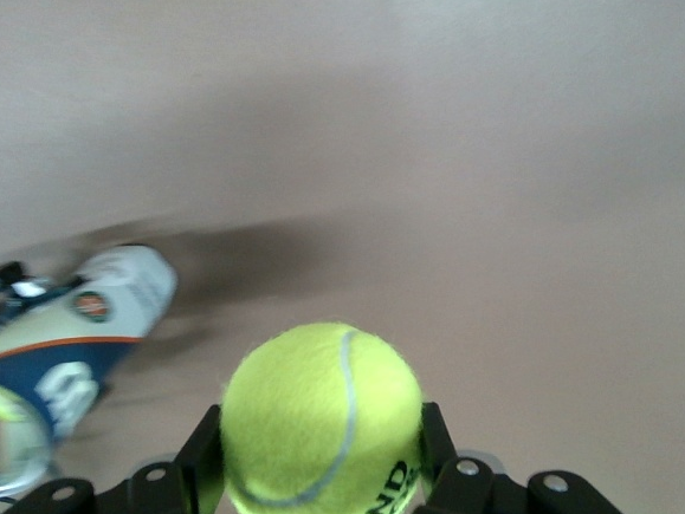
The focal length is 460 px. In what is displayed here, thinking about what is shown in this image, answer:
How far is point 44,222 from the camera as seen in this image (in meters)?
0.409

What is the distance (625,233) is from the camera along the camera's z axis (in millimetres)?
398

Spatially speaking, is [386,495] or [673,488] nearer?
[386,495]

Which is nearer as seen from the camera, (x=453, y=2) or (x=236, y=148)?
(x=453, y=2)

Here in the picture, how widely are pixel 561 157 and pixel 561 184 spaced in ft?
0.077

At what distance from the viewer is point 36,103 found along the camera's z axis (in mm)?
365

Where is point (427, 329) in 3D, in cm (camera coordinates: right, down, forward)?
(8.3, 7.0, 44.6)

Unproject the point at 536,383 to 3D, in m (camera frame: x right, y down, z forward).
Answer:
(0.203, 0.132, 0.472)

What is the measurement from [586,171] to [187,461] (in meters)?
0.375

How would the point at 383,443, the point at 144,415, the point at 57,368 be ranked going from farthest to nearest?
the point at 144,415 → the point at 57,368 → the point at 383,443

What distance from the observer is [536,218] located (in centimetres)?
39.4

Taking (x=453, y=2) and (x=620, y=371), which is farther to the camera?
(x=620, y=371)

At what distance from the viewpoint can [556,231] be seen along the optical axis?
399mm

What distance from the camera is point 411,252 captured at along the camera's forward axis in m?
0.411

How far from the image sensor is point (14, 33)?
34.4 cm

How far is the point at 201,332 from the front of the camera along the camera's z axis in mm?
454

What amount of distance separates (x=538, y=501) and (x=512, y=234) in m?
0.330

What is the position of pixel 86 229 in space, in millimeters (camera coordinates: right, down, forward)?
(-227, -24, 410)

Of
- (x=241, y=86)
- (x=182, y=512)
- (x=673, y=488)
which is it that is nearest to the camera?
(x=182, y=512)

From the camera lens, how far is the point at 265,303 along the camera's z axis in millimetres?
438

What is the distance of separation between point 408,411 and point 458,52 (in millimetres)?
294

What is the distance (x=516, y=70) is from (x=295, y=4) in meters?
0.173

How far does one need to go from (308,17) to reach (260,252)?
19.6cm
